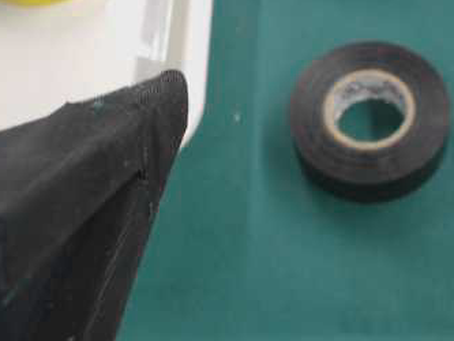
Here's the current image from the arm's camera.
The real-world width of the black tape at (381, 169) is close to 64 mm.
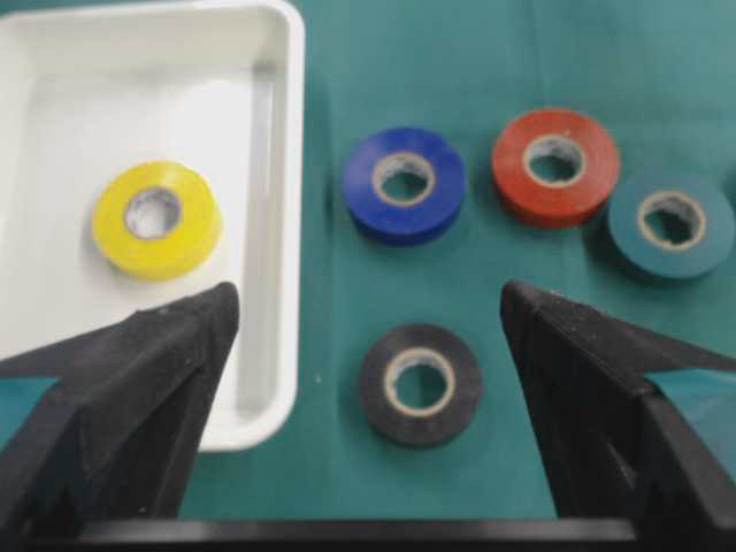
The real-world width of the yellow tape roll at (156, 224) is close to 72 mm.
